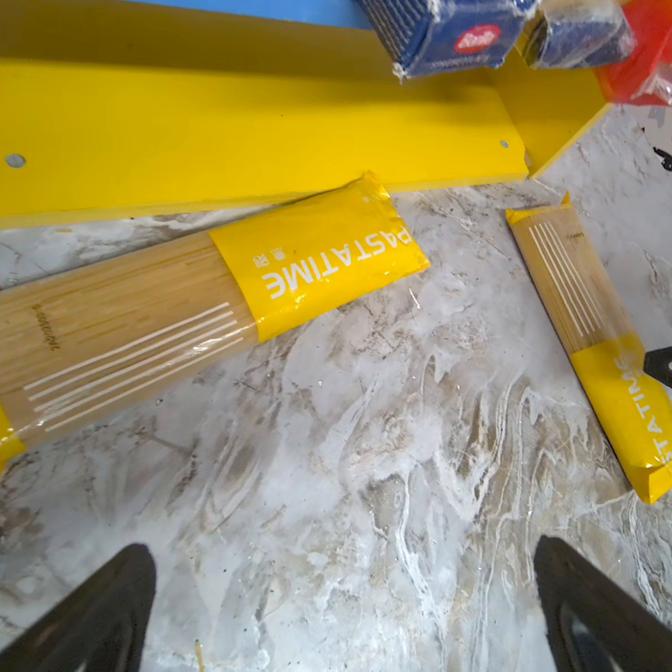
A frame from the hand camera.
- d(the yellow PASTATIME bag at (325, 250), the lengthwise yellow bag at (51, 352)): 167 mm
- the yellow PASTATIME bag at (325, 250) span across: 77 mm
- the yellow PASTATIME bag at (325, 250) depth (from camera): 267 mm
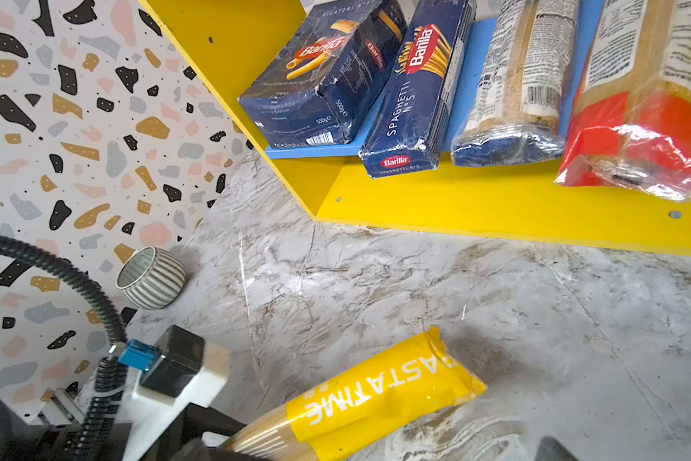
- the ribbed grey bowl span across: 112 mm
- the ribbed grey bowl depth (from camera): 593 mm
